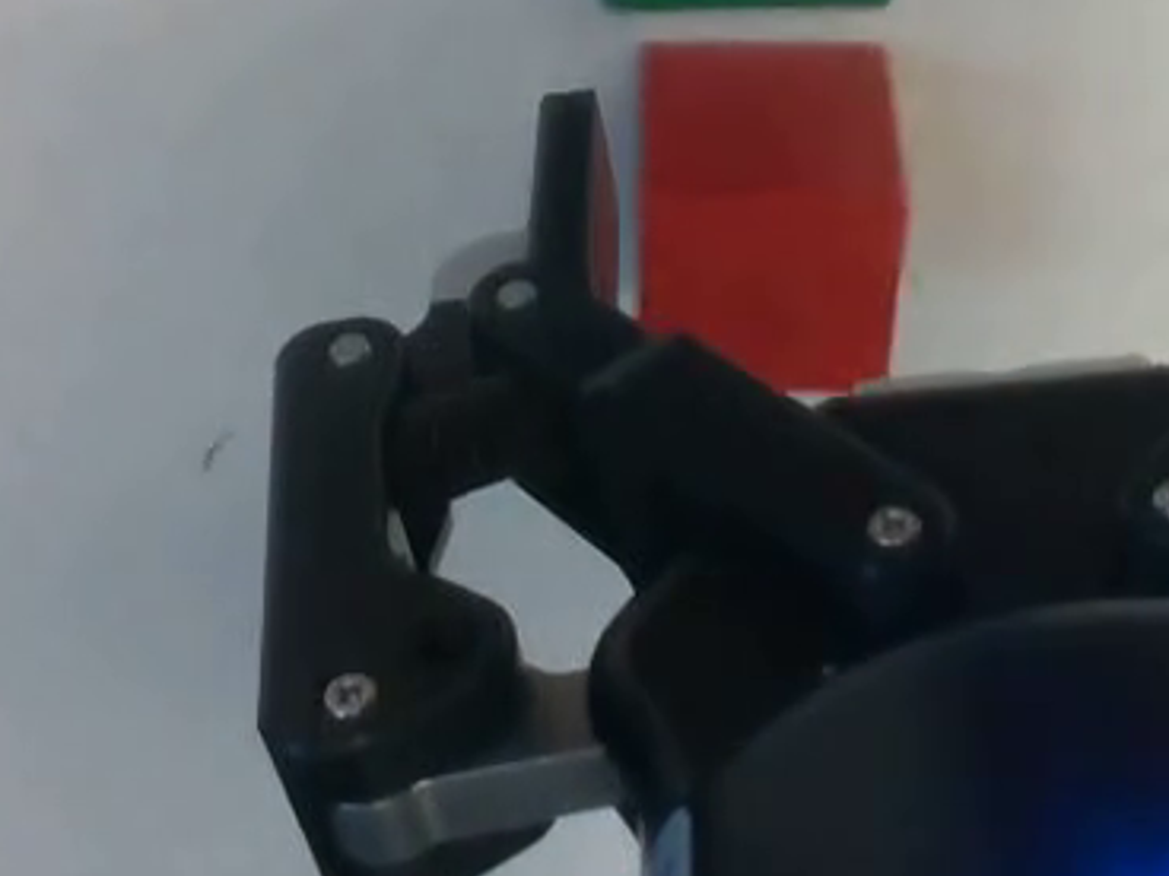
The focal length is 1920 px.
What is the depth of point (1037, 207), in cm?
40.9
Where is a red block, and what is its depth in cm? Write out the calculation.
Location: (767, 204)
Edges: (640, 217), (906, 217)
Size in pixels = 906 - 640 = 266 px
Real size ≈ 4.8 cm
Depth = focal length × real size / size in pixels = 1920 × 4.8 / 266 = 34.6 cm
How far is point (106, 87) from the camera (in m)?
0.386
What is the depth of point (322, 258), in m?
0.415
